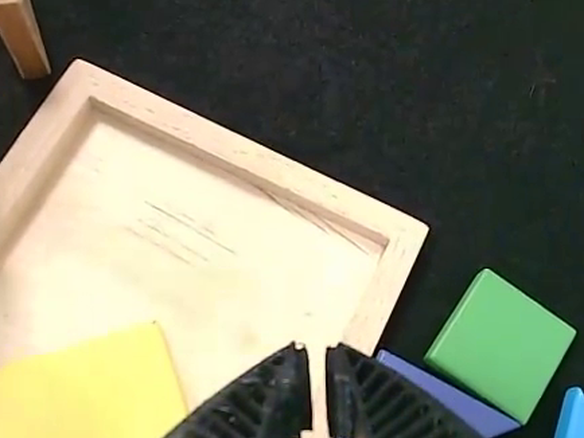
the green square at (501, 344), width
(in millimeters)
Roughly 36 millimeters
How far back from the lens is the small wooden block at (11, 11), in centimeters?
Roughly 16.6 centimeters
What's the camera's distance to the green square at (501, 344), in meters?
Roughly 0.188 meters
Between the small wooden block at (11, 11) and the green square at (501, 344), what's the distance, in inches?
Roughly 6.6 inches
